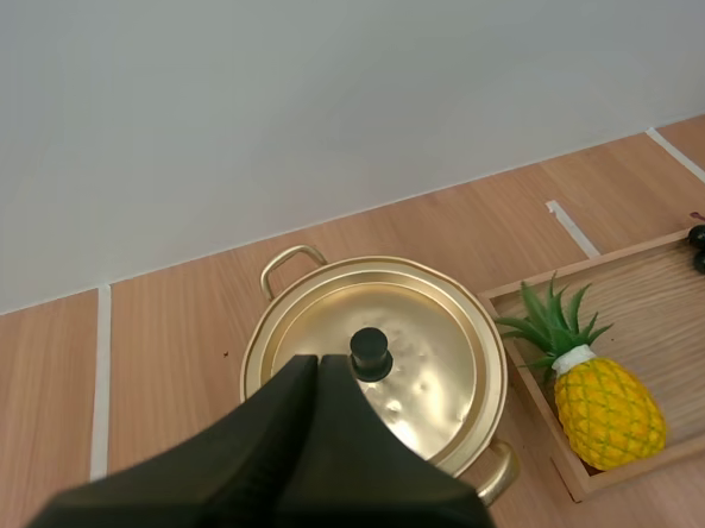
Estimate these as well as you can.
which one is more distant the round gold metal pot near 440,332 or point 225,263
point 225,263
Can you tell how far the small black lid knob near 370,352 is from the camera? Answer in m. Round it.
0.28
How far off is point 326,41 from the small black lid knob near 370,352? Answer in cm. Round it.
23
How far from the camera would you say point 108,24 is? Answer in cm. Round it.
29
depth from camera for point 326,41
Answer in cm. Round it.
34
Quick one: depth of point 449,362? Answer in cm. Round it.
30
